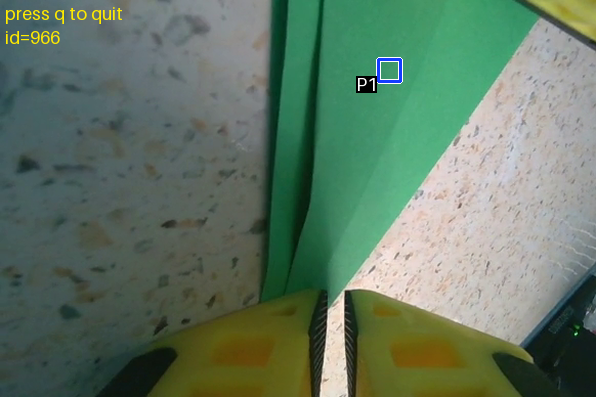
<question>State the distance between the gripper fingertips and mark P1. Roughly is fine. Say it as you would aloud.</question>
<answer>Six centimetres.</answer>
